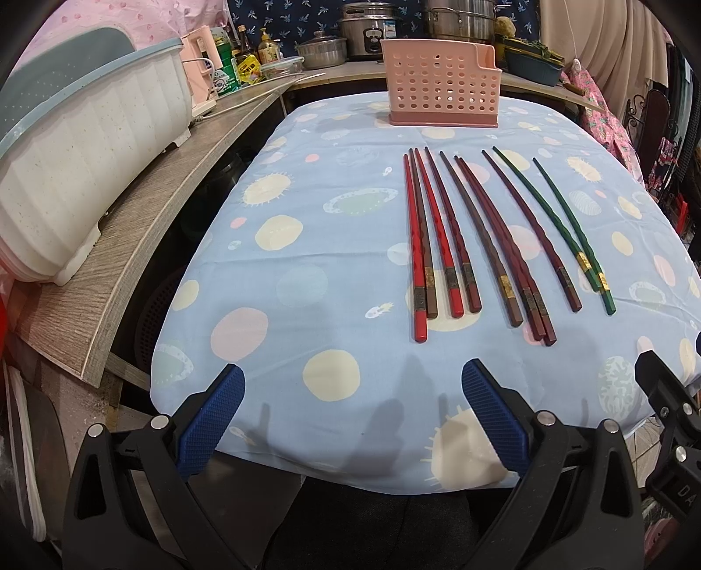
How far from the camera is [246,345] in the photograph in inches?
7.12

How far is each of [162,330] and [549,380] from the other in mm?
311

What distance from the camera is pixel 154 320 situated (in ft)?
1.561

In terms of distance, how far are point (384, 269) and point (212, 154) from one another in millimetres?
254

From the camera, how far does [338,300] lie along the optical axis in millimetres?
194

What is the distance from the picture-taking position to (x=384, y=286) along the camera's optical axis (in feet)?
0.642

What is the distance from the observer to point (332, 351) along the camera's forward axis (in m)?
0.170

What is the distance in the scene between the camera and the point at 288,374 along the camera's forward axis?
16.4 cm

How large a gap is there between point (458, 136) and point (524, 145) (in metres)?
0.107

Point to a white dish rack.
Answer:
(83, 157)

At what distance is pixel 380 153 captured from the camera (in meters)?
0.314

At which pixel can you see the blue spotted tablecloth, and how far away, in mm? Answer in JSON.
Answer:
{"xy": [307, 281], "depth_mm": 209}

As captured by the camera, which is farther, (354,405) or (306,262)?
(306,262)

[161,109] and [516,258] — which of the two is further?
[161,109]

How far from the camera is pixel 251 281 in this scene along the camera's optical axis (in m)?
0.217

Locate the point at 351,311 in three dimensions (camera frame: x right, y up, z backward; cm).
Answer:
(0.0, -1.9, -18.6)

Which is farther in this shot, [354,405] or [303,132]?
[303,132]

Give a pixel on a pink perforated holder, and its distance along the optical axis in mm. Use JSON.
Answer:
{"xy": [440, 94], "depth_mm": 316}

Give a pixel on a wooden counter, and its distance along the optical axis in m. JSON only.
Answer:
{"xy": [143, 246], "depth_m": 0.177}

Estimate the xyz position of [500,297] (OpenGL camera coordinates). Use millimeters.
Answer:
(108, -10, -174)

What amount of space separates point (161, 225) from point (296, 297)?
14.8 centimetres
